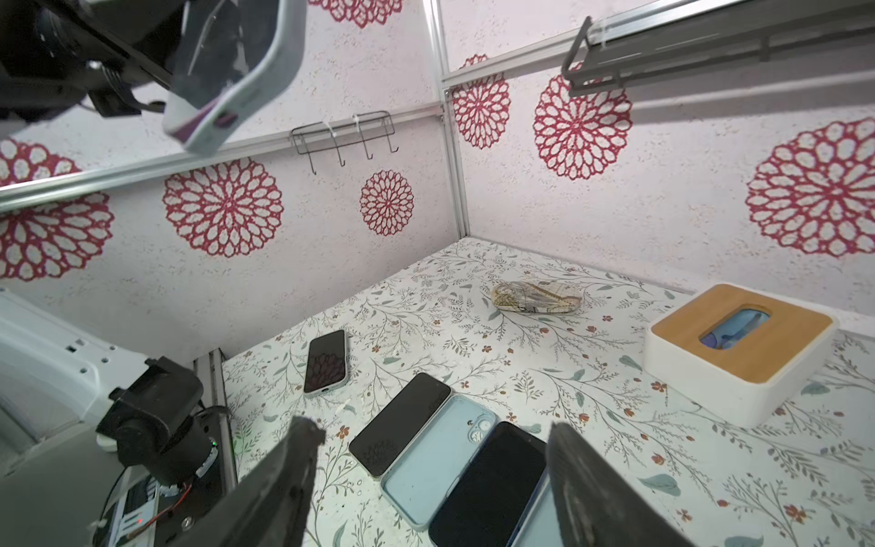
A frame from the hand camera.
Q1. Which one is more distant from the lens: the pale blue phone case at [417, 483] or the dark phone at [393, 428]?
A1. the dark phone

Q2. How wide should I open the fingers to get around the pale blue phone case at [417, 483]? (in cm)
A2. about 7.2 centimeters

